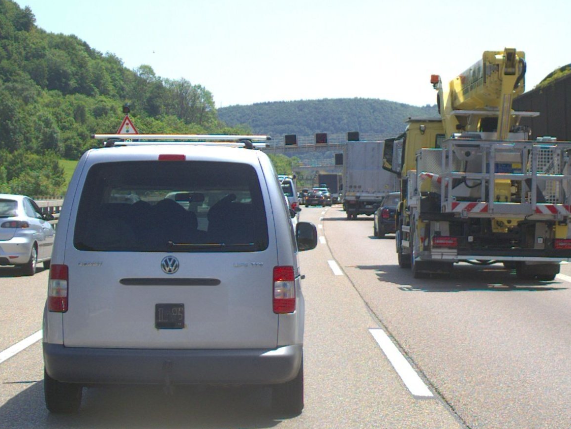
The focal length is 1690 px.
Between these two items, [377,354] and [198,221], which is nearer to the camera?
[198,221]

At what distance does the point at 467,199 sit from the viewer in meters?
25.8

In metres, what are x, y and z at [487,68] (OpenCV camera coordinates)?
(3.48, -2.49, 28.99)

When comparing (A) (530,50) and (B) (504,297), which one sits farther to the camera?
(A) (530,50)

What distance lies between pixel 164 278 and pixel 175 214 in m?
0.84

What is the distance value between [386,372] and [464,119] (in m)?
17.9

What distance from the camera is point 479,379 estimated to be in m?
13.7

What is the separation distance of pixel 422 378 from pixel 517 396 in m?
1.23

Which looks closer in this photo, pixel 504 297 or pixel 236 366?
pixel 236 366

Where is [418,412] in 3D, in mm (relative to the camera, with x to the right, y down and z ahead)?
(916, 1354, 11611)

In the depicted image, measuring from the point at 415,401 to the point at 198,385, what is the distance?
8.00ft

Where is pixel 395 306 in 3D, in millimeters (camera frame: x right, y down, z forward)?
(1415, 1173, 21647)

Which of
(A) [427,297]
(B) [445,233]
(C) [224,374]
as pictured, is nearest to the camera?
(C) [224,374]

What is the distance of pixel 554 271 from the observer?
28.4 meters

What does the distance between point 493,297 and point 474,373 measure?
9.90 metres

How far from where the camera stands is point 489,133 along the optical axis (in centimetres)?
2674

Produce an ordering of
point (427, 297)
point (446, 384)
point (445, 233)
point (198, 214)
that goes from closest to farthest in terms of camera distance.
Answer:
point (198, 214)
point (446, 384)
point (427, 297)
point (445, 233)

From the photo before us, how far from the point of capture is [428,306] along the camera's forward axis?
2163cm

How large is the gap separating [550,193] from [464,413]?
14.8 m

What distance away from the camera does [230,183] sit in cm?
1253

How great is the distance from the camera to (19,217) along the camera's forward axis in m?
28.9

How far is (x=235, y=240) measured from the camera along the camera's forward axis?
10.5 m

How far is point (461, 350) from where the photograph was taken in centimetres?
1594
